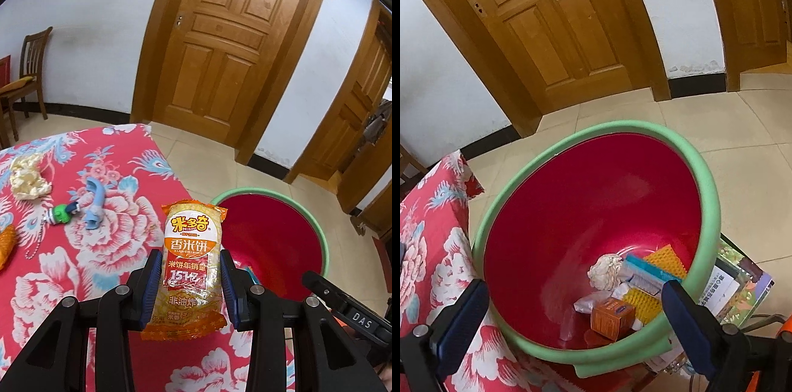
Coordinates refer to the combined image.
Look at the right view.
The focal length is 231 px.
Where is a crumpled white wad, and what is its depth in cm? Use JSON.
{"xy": [605, 272], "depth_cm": 39.0}
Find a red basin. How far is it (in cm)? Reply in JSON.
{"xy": [709, 202], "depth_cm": 13.9}
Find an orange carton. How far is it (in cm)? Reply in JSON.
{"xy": [611, 316], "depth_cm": 29.8}
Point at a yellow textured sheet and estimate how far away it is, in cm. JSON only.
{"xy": [665, 260], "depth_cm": 36.9}
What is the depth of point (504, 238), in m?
0.274
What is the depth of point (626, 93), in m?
1.283
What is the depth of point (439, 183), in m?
0.334
